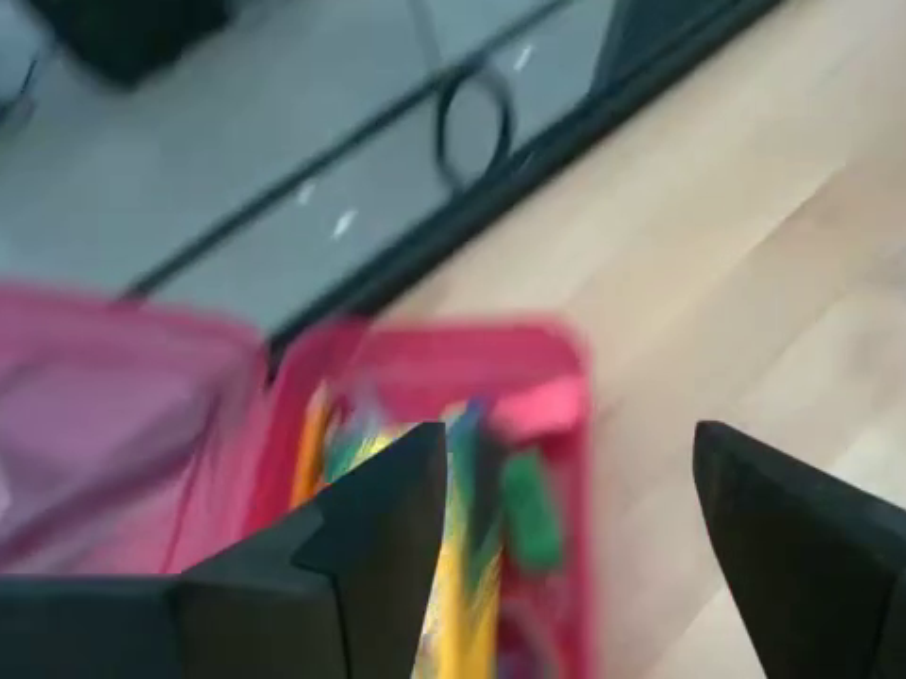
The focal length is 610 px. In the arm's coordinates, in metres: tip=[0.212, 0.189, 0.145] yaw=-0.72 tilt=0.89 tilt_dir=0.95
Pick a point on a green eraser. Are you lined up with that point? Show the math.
Green eraser: pixel (533, 512)
Where the gripper would land if lowered vertically: (594, 590)
Error right in the image ≈ -0.021 m
Error up in the image ≈ 0.023 m
Image right, in the arm's axes = (cos(yaw), sin(yaw)) = (cos(-0.72), sin(-0.72)) = (0.752, -0.659)
Image up, in the arm's axes = (-sin(yaw), cos(yaw)) = (0.659, 0.752)
Move = error right × image right + error up × image up = -0.021 × (0.752, -0.659) + 0.023 × (0.659, 0.752) = (-0.001, 0.031) m
Goal = tip + move = (0.212, 0.189) + (-0.001, 0.031) = (0.211, 0.220) m
Distance to move = √((-0.001)² + 0.031²) = 0.031 m
Lined up (within 0.02 m)? 0.031 ≥ 0.02, so no
